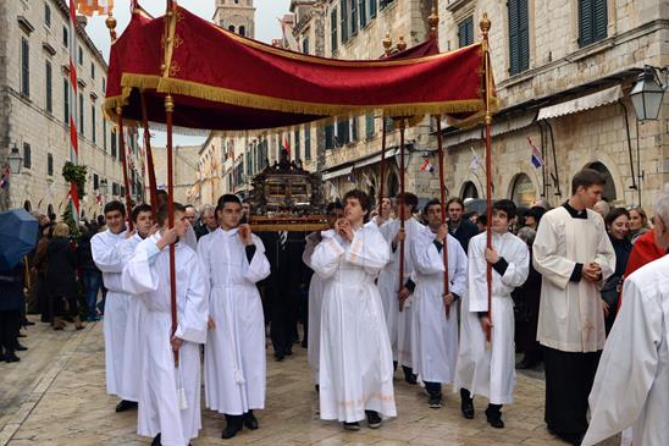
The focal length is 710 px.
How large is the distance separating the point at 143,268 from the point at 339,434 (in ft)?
7.00

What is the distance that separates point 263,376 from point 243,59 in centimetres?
267

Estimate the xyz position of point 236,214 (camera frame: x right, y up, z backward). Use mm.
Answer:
(-855, 74, -6144)

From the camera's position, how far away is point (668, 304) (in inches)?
115

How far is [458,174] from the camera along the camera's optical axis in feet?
64.5

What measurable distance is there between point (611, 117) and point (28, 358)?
10.7 meters

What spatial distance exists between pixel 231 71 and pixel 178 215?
1.23m

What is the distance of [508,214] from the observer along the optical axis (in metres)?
6.30

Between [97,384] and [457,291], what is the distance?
426 cm

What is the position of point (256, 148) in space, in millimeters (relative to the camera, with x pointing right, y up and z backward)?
(-4394, 4218, -40059)

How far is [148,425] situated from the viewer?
5283 mm

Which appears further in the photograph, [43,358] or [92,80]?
[92,80]

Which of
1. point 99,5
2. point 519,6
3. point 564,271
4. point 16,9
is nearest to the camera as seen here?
point 564,271

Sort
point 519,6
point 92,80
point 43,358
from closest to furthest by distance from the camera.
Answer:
point 43,358 → point 519,6 → point 92,80

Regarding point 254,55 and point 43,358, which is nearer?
point 254,55

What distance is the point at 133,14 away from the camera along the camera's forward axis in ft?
18.1

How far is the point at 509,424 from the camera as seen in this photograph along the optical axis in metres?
6.02

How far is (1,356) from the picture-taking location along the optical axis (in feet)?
31.3

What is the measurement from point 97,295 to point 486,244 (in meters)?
9.24

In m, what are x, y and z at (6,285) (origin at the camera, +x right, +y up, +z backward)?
(-4.35, -0.83, -9.36)

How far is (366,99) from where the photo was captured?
6327 mm

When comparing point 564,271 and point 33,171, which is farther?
point 33,171

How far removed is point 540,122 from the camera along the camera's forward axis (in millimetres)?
15306
